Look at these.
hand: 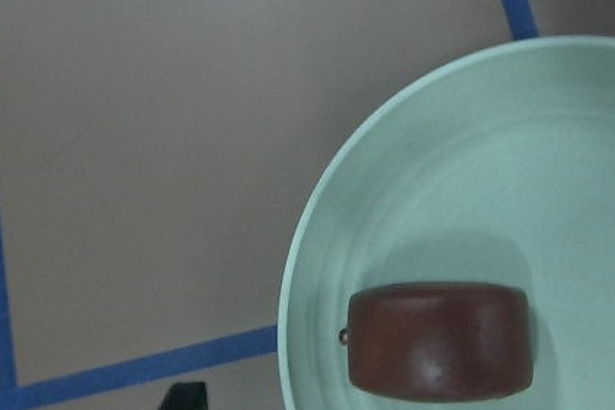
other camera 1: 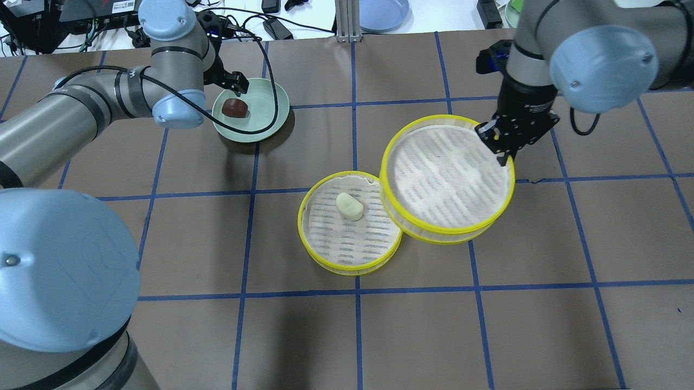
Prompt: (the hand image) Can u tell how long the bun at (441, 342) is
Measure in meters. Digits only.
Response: 0.063

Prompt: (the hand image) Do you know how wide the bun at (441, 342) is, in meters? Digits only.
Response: 0.037

